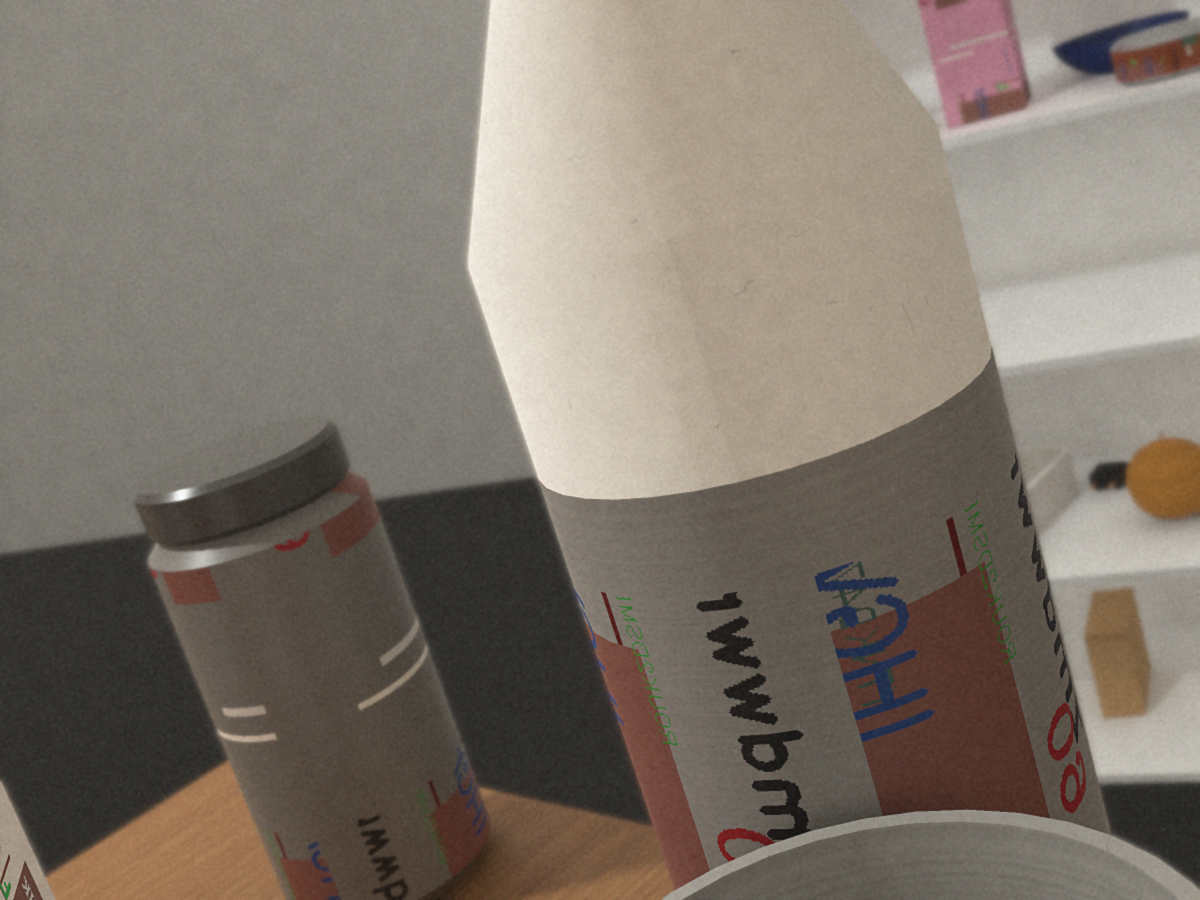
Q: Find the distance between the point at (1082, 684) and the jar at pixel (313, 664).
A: 1.39 meters
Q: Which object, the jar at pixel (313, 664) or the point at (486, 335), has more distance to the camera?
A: The point at (486, 335)
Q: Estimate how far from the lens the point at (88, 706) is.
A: 2.59 meters
